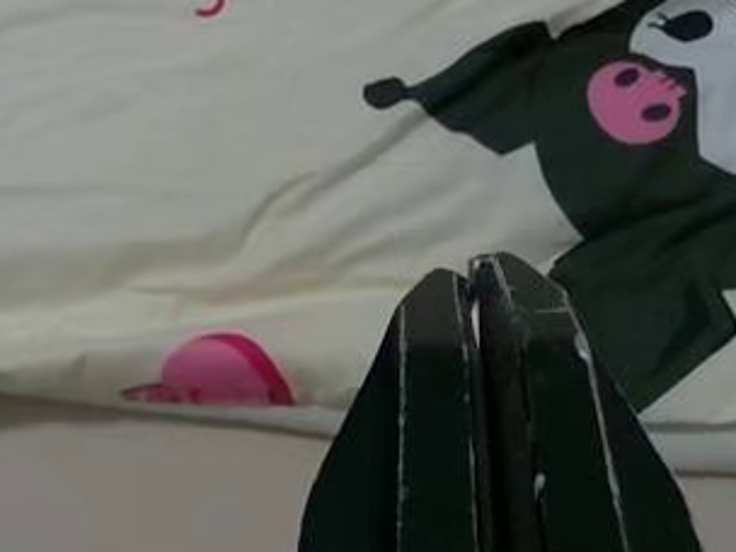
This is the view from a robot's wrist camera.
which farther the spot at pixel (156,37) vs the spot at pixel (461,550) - the spot at pixel (156,37)
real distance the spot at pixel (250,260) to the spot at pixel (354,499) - 317 millimetres
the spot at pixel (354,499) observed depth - 75 millimetres
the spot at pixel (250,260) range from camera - 389 millimetres
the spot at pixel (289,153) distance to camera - 402 millimetres
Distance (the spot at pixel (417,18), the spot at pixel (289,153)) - 84 millimetres
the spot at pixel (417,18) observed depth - 422 millimetres
